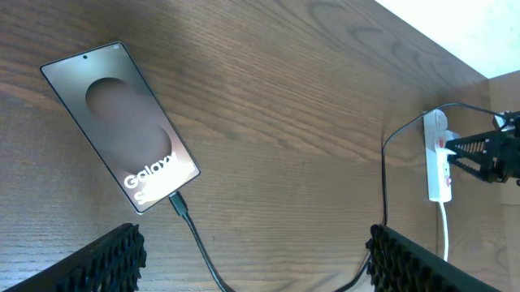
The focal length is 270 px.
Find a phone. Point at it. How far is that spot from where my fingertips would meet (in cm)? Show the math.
Where the fingertips would meet: at (259, 239), depth ~ 9.5 cm
Phone: at (96, 81), depth ~ 25.3 cm
Forward = object depth - fingertip depth = 25.3 - 9.5 = 15.8 cm
Right of the fingertips ~ -16.0 cm
Down from the fingertips ~ -9.7 cm
Straight-line distance = sqrt(forward**2 + right**2 + down**2) = sqrt(15.8**2 + (-16.0)**2 + (-9.7)**2) = 24.5 cm
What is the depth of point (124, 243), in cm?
8.3
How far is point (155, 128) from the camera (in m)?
0.279
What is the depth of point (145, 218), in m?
0.270
